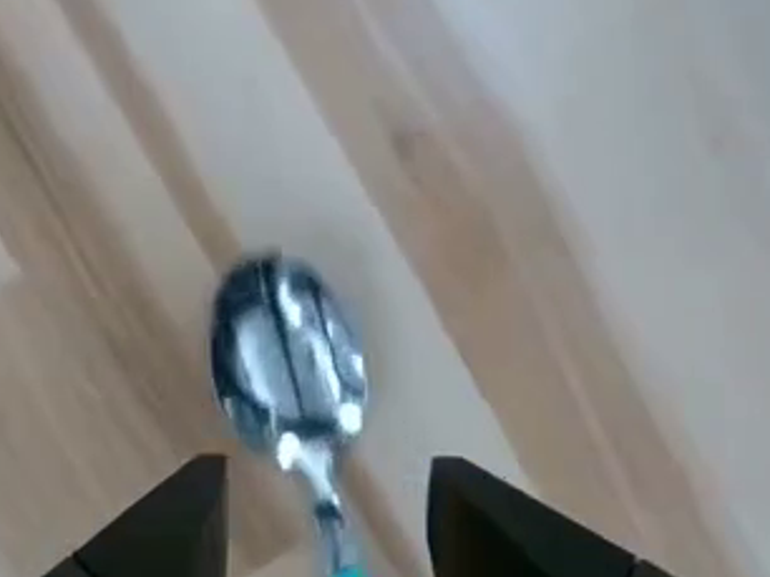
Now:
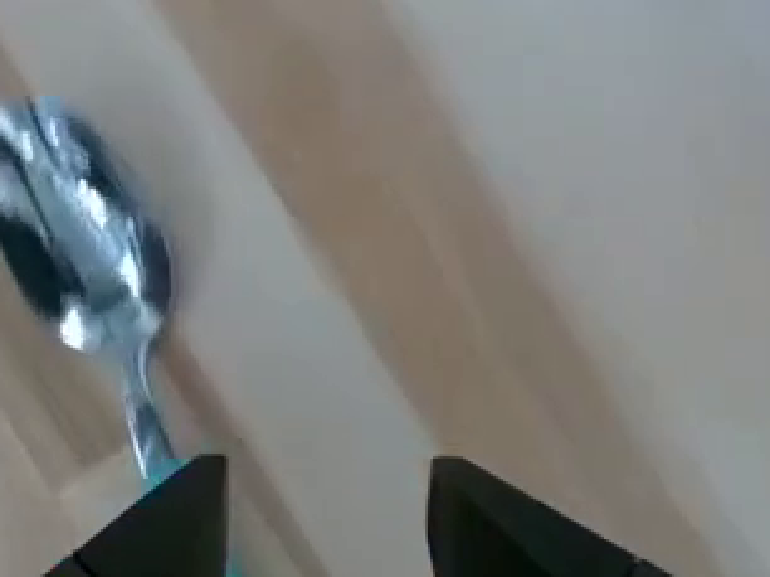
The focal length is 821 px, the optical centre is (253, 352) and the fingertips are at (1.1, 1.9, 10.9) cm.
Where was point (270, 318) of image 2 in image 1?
[440, 440]
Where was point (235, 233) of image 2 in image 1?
[415, 368]
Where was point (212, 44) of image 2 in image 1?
[404, 212]
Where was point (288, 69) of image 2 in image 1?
[466, 240]
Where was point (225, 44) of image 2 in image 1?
[415, 213]
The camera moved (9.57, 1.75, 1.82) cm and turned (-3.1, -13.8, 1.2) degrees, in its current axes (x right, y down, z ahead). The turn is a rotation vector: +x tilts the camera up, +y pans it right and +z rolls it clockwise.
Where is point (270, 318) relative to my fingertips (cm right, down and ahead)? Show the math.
Match in image 1: (440, 440)
Lens distortion: small
Without the rotation = (440, 440) rotated by (3.1, 13.8, -1.2) degrees = (665, 395)
Shift in x = 665 - 270 = 395 px
Pixels from centre = 665 - 253 = 412 px
Depth = (focal length * move right - pixels from centre * move ahead) / shift = (821 * 9.57 - 412 * 1.82) / 395 = (7856.97 - 749.84) / 395 = 7107.13 / 395 = 18.0 cm
Right of the camera = (x - centre x) * depth / focal length = (270 - 253) * 18.0 / 821 = 0.4 cm
Down from the camera = (y - centre y) * depth / focal length = (318 - 352) * 18.0 / 821 = -0.7 cm
From the fingertips = (right, down, depth) - fingertips = (0.4, -0.7, 18.0) - (1.1, 1.9, 10.9) = (-0.7, -2.6, 7.1) cm
Between the fingers? no
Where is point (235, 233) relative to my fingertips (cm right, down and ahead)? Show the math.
Match in image 1: (415, 368)
Lens distortion: small
Without the rotation = (415, 368) rotated by (3.1, 13.8, -1.2) degrees = (635, 317)
Shift in x = 635 - 235 = 400 px
Pixels from centre = 635 - 253 = 382 px
Depth = (focal length * move right - pixels from centre * move ahead) / shift = (821 * 9.57 - 382 * 1.82) / 400 = (7856.97 - 695.24) / 400 = 7161.73 / 400 = 17.9 cm
Right of the camera = (x - centre x) * depth / focal length = (235 - 253) * 17.9 / 821 = -0.4 cm
Down from the camera = (y - centre y) * depth / focal length = (233 - 352) * 17.9 / 821 = -2.6 cm
From the fingertips = (right, down, depth) - fingertips = (-0.4, -2.6, 17.9) - (1.1, 1.9, 10.9) = (-1.5, -4.5, 7.0) cm
Between the fingers? no
